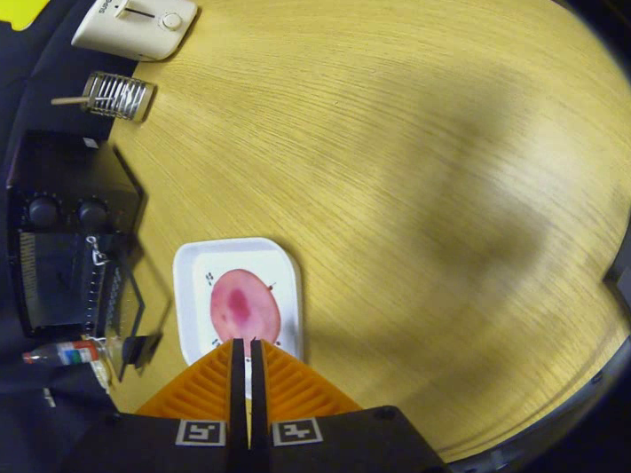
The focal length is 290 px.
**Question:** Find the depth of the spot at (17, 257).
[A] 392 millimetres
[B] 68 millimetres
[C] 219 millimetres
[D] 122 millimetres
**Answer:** C

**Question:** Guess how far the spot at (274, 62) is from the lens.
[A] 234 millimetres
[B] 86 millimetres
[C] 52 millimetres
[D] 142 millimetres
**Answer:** A

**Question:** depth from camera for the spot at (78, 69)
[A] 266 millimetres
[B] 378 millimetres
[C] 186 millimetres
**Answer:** B

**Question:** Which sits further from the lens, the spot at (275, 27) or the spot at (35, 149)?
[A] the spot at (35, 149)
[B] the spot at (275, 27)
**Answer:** A

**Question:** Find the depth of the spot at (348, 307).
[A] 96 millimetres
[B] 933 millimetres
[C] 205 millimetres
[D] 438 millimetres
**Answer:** C

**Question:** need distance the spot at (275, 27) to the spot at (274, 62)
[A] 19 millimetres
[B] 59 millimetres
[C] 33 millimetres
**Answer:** B

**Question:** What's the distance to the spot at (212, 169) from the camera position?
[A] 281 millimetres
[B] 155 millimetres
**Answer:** A

